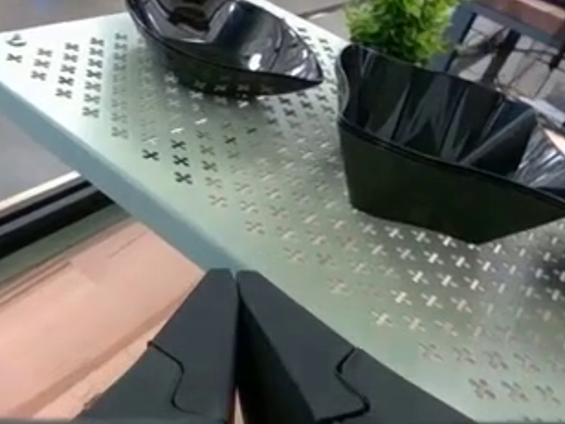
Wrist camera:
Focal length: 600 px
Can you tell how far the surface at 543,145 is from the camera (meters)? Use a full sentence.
In camera coordinates, the surface at 543,145 has a depth of 0.251 m.
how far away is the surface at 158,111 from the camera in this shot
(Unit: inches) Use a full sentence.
The distance from the camera to the surface at 158,111 is 9.6 in.
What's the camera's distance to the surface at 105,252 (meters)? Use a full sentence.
From the viewpoint of this photo, the surface at 105,252 is 0.386 m away.
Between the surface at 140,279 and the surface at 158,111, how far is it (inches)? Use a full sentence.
The distance from the surface at 158,111 to the surface at 140,279 is 6.4 in.
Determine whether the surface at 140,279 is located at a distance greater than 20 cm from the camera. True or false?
true
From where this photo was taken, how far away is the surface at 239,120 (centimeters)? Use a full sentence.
Along the camera's viewing axis, the surface at 239,120 is 26.2 cm out.
